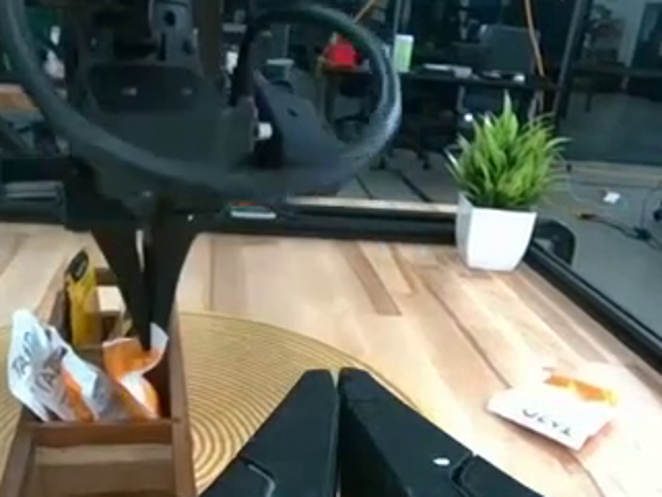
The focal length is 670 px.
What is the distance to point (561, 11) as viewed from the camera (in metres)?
4.26

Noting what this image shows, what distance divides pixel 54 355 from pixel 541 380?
345mm

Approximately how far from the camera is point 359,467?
85 mm

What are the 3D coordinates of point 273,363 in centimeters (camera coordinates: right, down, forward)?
(-4.2, 8.2, 47.1)

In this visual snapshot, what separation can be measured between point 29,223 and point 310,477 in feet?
2.38

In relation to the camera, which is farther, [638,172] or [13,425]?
[638,172]

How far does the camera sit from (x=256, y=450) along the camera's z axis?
7.4 cm

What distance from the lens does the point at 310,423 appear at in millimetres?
82

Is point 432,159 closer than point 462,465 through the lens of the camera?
No

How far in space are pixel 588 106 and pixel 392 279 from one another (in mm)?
4454

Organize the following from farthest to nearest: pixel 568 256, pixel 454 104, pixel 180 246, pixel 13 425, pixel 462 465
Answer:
pixel 454 104
pixel 568 256
pixel 13 425
pixel 180 246
pixel 462 465

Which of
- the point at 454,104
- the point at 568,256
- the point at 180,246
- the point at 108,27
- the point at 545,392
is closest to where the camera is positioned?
the point at 108,27

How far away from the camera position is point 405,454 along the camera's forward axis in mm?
75

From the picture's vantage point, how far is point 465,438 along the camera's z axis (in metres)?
0.41

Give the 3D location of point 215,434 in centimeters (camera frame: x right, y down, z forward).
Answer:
(-6.8, 10.8, 38.2)

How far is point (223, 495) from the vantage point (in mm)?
64

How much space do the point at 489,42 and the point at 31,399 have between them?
4347 millimetres

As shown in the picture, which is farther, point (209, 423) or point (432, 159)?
point (432, 159)

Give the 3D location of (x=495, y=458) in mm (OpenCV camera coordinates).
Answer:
(97, 125, 396)

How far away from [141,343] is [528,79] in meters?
4.36

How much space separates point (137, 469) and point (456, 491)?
0.862ft

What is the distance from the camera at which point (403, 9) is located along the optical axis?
13.957ft

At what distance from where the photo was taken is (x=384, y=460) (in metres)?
0.08
